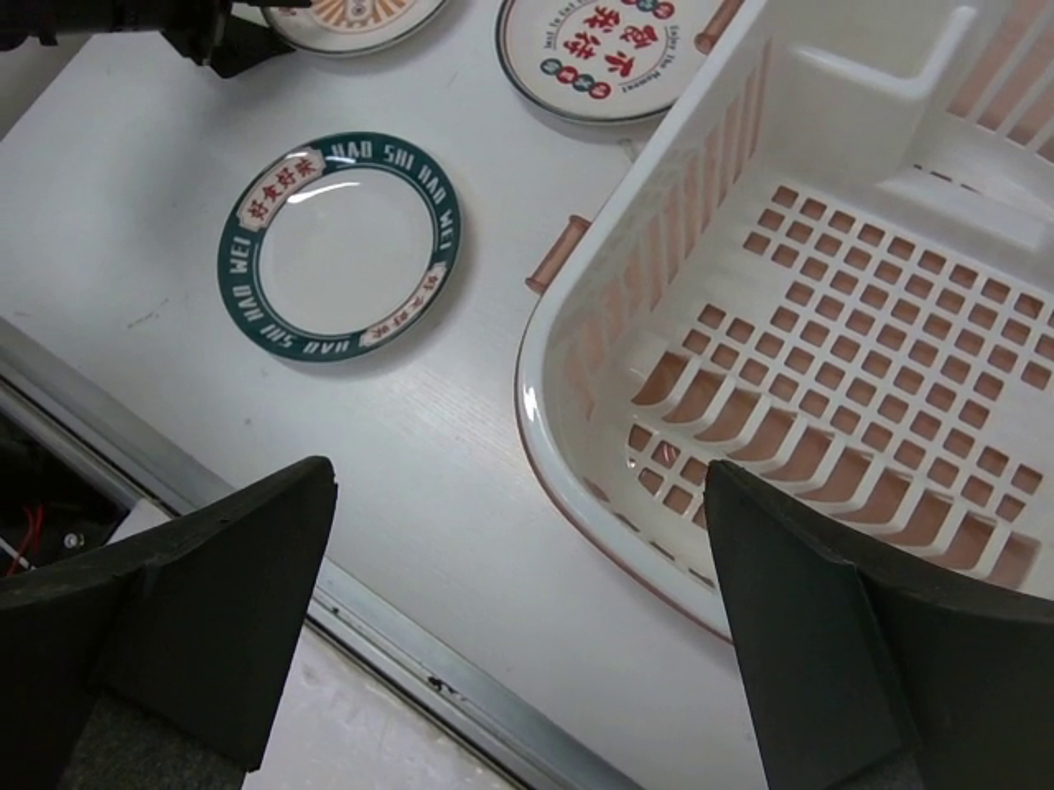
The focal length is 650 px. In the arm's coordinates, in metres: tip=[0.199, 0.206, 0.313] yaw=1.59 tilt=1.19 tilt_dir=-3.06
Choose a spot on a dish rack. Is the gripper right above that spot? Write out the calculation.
Dish rack: pixel (807, 297)
Where the gripper would land: (580, 530)
Gap right in the image ≈ 0.143 m
Gap up in the image ≈ 0.171 m
Image right, in the arm's axes = (cos(yaw), sin(yaw)) = (cos(1.59), sin(1.59)) = (-0.019, 1.000)
Image up, in the arm's axes = (-sin(yaw), cos(yaw)) = (-1.000, -0.019)
Move = gap right × image right + gap up × image up = 0.143 × (-0.019, 1.000) + 0.171 × (-1.000, -0.019) = (-0.174, 0.140) m
Goal = tip + move = (0.199, 0.206) + (-0.174, 0.140) = (0.025, 0.346) m
Length of the move = √((-0.174)² + 0.140²) = 0.223 m
Lined up (within 0.02 m)? 0.223 ≥ 0.02, so no
